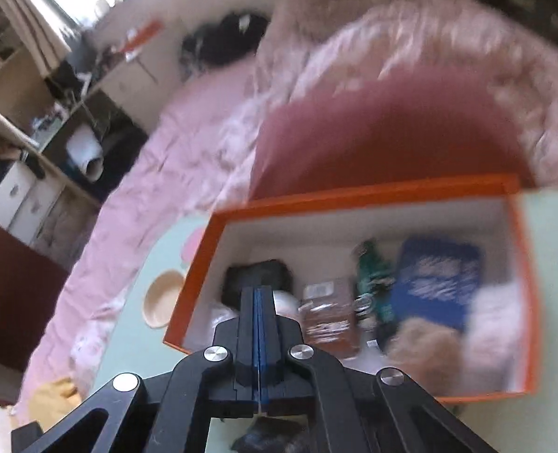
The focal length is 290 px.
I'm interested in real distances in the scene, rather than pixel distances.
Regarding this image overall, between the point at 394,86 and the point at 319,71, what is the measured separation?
268mm

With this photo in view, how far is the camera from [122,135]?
1480 mm

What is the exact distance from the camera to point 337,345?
0.179m

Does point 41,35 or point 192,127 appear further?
point 41,35

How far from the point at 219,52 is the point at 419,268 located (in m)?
1.257

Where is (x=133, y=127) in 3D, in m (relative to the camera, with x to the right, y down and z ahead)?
(-0.846, -0.582, 1.471)

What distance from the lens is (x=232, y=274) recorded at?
251 mm

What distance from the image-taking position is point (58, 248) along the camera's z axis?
57.95 inches

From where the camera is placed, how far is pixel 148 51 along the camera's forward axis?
3.456ft

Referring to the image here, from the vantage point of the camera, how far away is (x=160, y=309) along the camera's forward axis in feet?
1.047

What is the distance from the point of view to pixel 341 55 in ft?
1.469

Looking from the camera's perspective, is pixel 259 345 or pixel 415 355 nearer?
pixel 259 345

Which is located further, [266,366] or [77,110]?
[77,110]

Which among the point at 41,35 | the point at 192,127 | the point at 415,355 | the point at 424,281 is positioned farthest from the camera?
the point at 41,35

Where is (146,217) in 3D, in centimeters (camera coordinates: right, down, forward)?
(-37.7, -2.5, 76.2)

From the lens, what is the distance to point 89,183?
58.72 inches

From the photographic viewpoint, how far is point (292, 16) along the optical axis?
855 mm

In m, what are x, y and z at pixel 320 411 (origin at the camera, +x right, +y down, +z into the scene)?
(0.010, 0.042, 0.056)

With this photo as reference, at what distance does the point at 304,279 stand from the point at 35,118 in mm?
2104

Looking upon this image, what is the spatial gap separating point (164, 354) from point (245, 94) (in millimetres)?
753

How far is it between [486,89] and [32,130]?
212.5cm

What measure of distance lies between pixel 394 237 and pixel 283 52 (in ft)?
2.696

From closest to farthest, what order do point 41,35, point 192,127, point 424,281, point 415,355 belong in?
point 415,355 < point 424,281 < point 192,127 < point 41,35
